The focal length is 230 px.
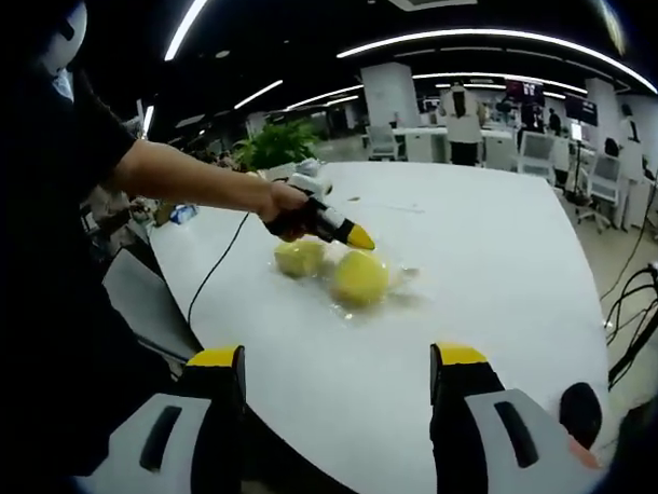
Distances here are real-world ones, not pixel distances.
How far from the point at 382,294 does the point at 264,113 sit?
5.62 meters

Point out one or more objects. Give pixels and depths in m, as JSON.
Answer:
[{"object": "white table", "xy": [496, 273], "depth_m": 0.310}]

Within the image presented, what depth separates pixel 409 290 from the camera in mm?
338

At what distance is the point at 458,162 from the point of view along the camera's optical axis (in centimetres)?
223.9

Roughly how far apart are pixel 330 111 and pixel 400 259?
17.989 ft

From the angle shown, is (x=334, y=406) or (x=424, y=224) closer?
(x=334, y=406)

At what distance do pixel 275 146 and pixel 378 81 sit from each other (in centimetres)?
492.1

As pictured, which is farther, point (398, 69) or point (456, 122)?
point (398, 69)

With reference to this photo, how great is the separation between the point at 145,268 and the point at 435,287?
0.74 m

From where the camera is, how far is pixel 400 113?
435.2cm

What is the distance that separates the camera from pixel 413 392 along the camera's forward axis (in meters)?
0.20

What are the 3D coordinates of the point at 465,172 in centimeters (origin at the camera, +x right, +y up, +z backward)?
(58.2, 32.4, -81.7)

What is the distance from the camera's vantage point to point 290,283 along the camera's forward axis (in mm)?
423

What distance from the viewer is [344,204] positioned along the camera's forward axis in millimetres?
721

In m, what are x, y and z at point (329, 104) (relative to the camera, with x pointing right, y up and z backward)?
(-0.013, 3.428, -4.714)

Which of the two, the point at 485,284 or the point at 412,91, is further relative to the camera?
the point at 412,91

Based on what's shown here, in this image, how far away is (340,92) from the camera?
456.9 centimetres

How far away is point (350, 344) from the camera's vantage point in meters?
0.28
